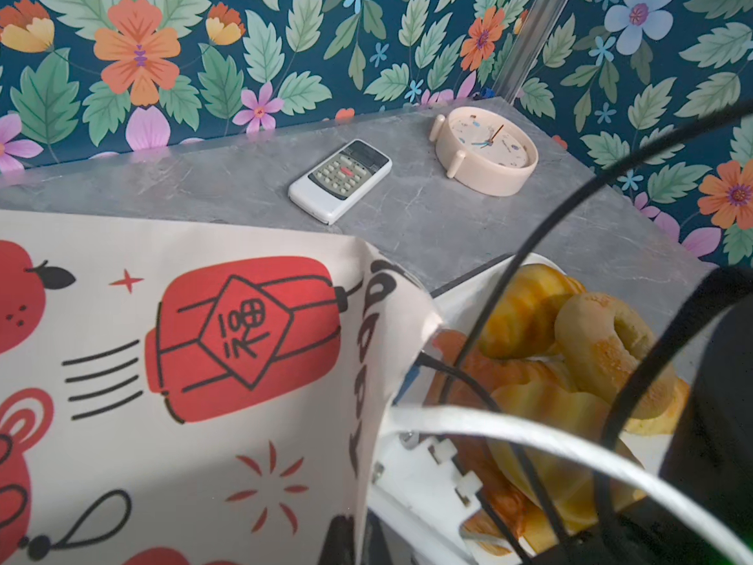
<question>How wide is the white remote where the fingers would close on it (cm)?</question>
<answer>5.6 centimetres</answer>
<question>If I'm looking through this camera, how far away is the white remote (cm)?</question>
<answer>42.5 centimetres</answer>
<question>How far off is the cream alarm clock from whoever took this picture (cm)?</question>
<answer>53.2 centimetres</answer>
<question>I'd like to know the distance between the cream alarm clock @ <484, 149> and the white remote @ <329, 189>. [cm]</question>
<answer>22.4 centimetres</answer>
